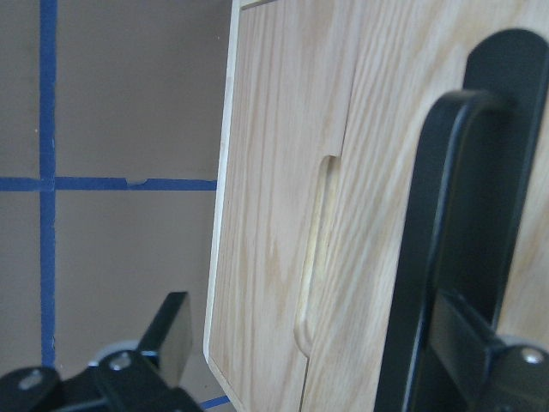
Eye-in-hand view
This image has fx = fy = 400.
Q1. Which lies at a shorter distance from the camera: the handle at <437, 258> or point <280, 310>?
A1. handle at <437, 258>

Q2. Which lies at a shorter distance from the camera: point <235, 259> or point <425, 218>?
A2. point <425, 218>

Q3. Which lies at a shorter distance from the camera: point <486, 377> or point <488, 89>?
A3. point <486, 377>

